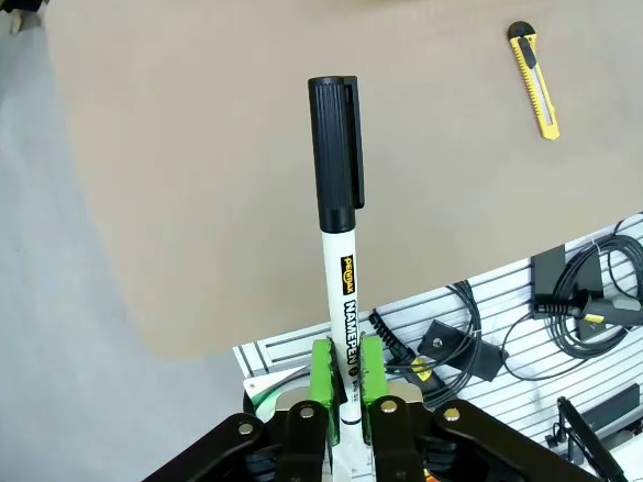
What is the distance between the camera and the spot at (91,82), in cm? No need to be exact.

~45 centimeters

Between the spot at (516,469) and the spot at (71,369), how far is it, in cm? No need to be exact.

~208 centimeters

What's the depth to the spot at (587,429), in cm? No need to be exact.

~45 centimeters

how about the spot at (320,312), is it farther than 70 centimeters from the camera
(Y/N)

N

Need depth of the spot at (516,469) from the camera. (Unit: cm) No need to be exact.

~8 centimeters

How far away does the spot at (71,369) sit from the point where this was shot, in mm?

~1616 millimeters

